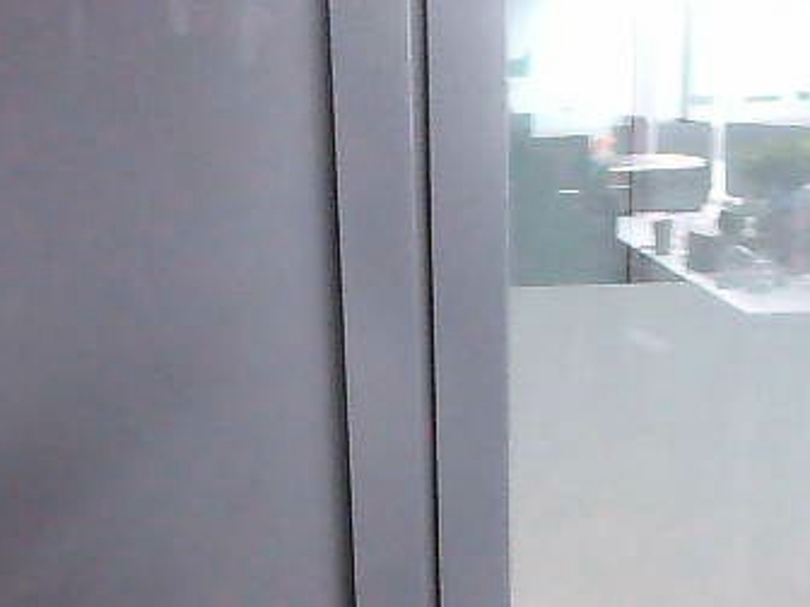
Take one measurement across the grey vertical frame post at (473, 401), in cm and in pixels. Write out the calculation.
True size ≈ 2.2 cm
Opposite edges: (438, 402), (506, 401)
Size in pixels = sqrt((506 - 438)^2 + (402 - 401)^2) = 68 px
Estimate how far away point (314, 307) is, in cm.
36.2
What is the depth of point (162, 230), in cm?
35.8
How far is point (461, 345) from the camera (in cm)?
35.9
